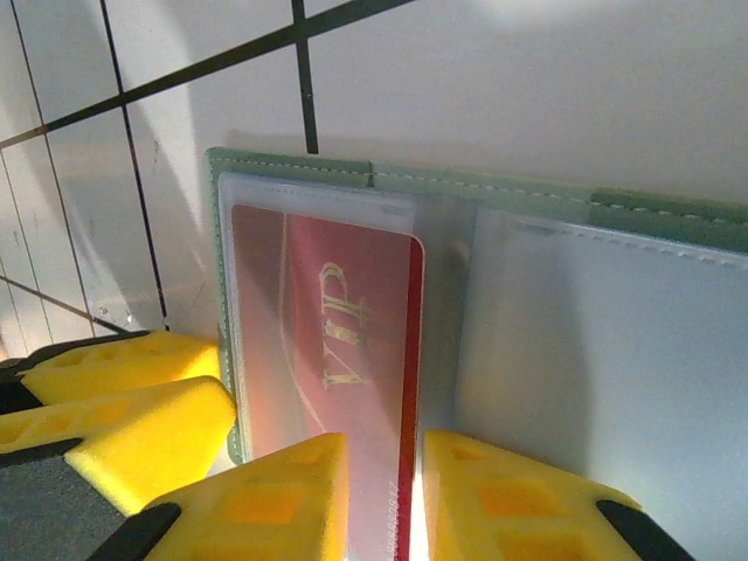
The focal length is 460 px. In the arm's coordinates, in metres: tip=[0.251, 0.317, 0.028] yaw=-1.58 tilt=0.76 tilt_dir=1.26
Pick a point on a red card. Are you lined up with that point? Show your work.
Red card: at (338, 339)
Going straight down, the gripper lands at: (415, 433)
Error right in the picture ≈ -0.022 m
Error up in the picture ≈ 0.016 m
Picture right, in the arm's axes = (cos(yaw), sin(yaw)) = (cos(-1.58), sin(-1.58)) = (-0.009, -1.000)
Picture up, in the arm's axes = (-sin(yaw), cos(yaw)) = (1.000, -0.009)
Move = error right × picture right + error up × picture up = -0.022 × (-0.009, -1.000) + 0.016 × (1.000, -0.009) = (0.016, 0.022) m
Goal = tip + move = (0.251, 0.317) + (0.016, 0.022) = (0.267, 0.339) m
Length of the move = √(0.016² + 0.022²) = 0.027 m
Lined up (within 0.02 m)? 0.027 ≥ 0.02, so no
